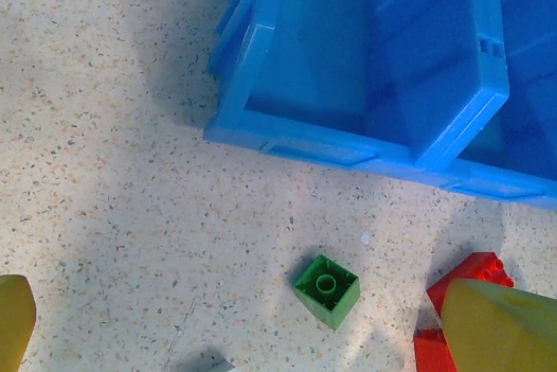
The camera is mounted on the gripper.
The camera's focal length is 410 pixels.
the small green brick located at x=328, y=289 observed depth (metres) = 0.281
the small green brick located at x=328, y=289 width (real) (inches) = 1.5
